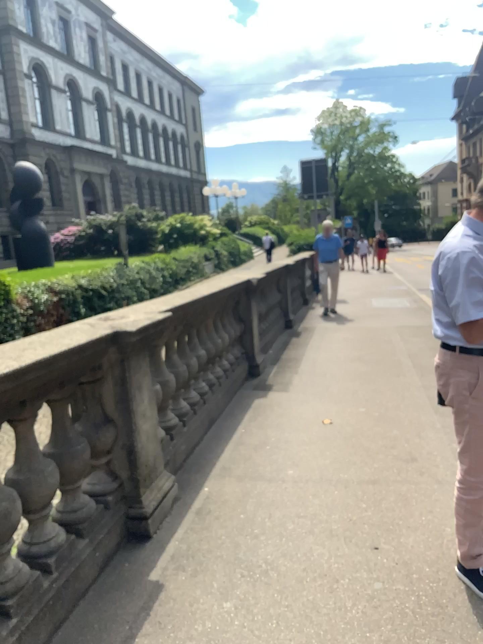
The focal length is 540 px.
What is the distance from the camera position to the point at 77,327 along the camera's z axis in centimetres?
222

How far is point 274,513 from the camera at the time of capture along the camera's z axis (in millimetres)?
2824

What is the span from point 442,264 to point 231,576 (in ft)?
5.09

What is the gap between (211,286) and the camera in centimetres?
410

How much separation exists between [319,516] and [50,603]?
54.5 inches

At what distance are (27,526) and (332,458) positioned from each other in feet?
6.64

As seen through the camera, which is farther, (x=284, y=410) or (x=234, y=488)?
(x=284, y=410)

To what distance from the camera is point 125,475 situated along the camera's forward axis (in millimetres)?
2660

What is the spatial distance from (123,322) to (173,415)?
3.80ft

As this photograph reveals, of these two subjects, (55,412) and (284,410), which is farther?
(284,410)

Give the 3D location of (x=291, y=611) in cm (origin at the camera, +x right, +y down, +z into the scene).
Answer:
(20, 114, 207)

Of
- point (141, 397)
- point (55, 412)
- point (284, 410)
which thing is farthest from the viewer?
point (284, 410)

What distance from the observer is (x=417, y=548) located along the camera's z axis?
2.46 m

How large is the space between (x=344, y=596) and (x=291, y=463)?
131 centimetres

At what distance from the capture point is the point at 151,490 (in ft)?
9.17

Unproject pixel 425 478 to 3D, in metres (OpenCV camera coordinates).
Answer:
(1.08, 0.95, 3.15)

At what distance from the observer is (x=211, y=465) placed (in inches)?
134

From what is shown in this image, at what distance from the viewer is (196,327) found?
4.11m

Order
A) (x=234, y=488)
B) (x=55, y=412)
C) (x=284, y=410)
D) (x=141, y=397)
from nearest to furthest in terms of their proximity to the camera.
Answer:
(x=55, y=412) → (x=141, y=397) → (x=234, y=488) → (x=284, y=410)

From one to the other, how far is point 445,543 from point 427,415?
1867mm

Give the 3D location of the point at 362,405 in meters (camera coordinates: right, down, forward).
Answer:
(1.03, 0.76, 4.56)

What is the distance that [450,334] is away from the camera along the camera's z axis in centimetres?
204

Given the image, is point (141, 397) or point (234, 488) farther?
point (234, 488)
